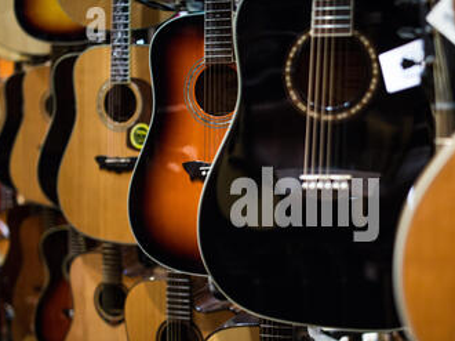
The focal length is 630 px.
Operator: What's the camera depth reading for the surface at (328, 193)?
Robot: about 1057 millimetres
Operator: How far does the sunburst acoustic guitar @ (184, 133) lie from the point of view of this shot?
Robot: about 1292 millimetres
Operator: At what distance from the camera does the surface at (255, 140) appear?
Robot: about 1086 millimetres
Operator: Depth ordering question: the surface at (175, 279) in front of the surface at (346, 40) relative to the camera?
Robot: no
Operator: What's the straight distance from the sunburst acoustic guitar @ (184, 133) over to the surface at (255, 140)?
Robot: about 266 millimetres
